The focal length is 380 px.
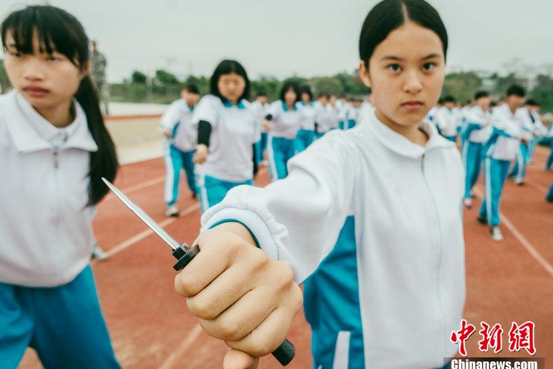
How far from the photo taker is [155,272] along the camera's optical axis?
3810 millimetres

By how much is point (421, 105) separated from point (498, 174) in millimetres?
4378

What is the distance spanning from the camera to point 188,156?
598 cm

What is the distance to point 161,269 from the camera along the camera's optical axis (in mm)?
3881

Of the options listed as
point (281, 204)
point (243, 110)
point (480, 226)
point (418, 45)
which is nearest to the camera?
point (281, 204)

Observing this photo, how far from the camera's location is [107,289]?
3.42 metres

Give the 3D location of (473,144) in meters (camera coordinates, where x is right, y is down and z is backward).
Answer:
(3.51, -0.72, -6.84)

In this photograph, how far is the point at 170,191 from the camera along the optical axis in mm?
5669

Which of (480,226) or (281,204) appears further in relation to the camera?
(480,226)

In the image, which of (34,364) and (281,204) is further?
(34,364)

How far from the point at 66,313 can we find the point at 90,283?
0.53 ft

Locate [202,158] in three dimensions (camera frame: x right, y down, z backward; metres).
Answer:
(-0.58, -0.20, -3.03)

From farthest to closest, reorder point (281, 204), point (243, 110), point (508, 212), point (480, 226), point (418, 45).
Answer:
point (508, 212) > point (480, 226) > point (243, 110) > point (418, 45) > point (281, 204)

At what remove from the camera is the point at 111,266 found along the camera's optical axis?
3943 mm

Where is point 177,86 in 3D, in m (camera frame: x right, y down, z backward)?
(-8.26, -8.17, -32.15)

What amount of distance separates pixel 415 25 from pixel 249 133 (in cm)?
261

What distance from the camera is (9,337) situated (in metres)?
1.40

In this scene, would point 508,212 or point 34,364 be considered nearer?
point 34,364

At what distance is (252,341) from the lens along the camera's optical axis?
0.54 meters

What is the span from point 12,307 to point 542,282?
4.35 meters

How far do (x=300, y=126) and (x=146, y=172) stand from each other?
160 inches

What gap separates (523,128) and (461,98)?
3867 cm

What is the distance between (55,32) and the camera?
1454 mm
